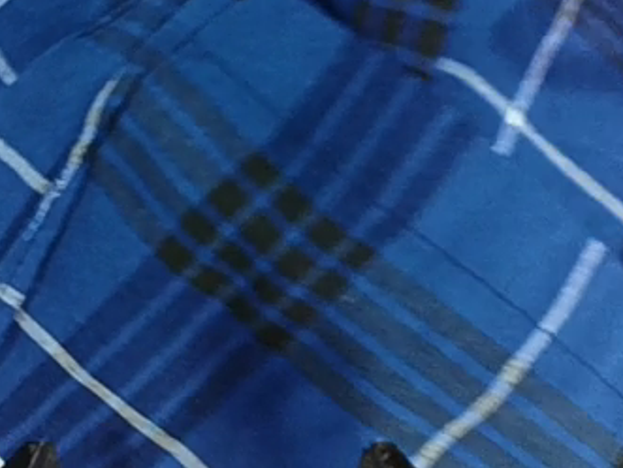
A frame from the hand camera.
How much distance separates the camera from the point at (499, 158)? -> Around 15.0 cm.
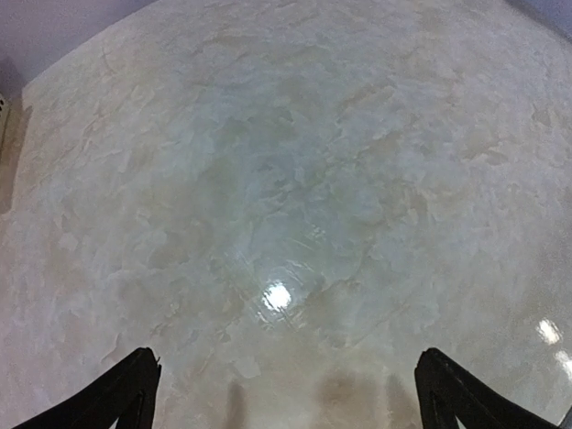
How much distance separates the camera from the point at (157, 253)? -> Around 21.8 cm.
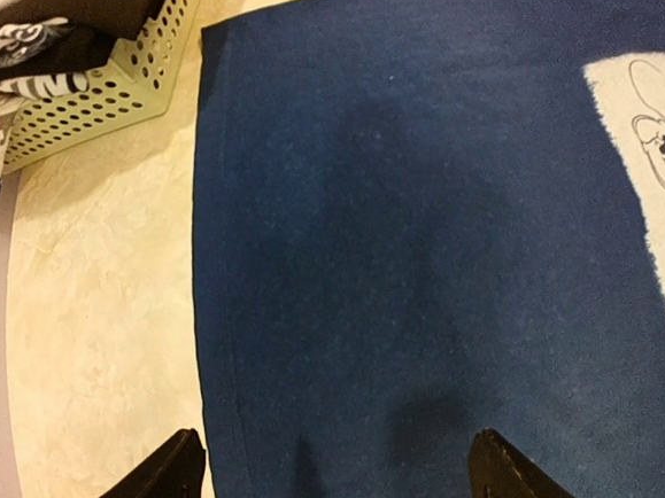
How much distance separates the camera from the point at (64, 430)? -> Around 22.7 cm.
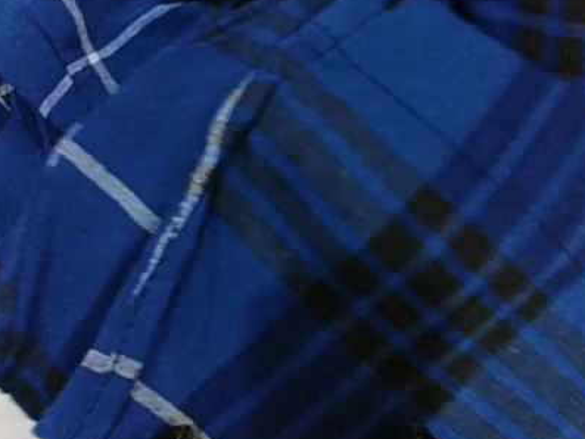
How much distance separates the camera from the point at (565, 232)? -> Around 10.7 cm.
